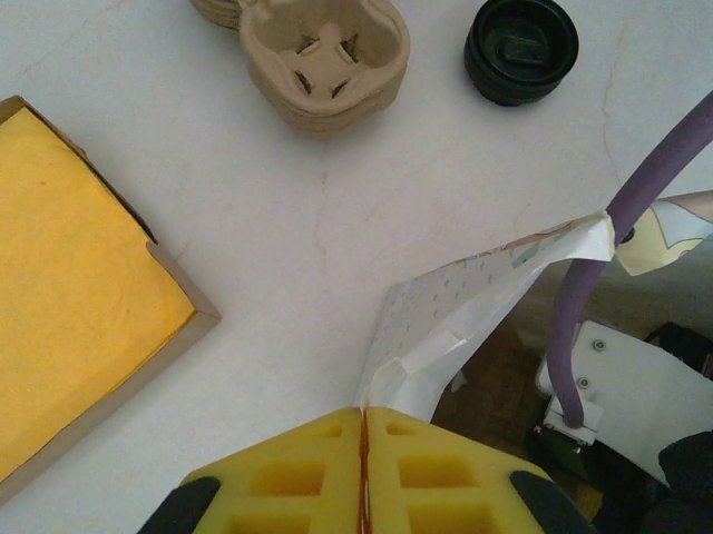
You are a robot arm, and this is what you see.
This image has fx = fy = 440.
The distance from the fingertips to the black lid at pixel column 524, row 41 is 0.393 meters.
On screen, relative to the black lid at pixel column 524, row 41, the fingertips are lower.
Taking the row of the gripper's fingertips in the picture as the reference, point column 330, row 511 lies below it.
